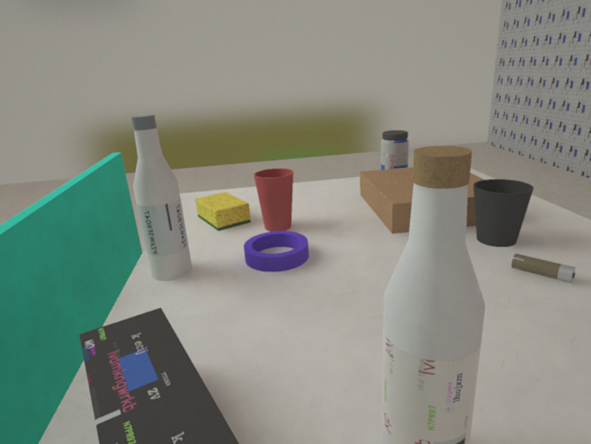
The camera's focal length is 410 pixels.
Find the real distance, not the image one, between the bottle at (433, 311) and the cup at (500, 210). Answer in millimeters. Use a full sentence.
A string stretched from the bottle at (433, 311) to the cup at (500, 210) would measure 441 mm.
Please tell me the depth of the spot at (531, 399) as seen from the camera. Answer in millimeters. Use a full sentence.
As far as I can tell, the spot at (531, 399) is 352 mm from the camera.
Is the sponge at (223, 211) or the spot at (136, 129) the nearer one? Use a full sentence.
Measured from the camera, the closer of the sponge at (223, 211) and the spot at (136, 129) is the spot at (136, 129).
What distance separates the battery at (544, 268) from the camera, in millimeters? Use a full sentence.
The distance between the lens and the battery at (544, 268) is 532 mm.
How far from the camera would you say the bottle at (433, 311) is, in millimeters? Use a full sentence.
The distance from the camera to the bottle at (433, 311) is 230 mm.
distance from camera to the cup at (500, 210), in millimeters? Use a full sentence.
Measured from the camera, the cup at (500, 210) is 603 mm away.
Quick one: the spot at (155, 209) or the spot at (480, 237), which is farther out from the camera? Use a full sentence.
Between the spot at (480, 237) and the spot at (155, 209), the object deeper in the scene is the spot at (480, 237).
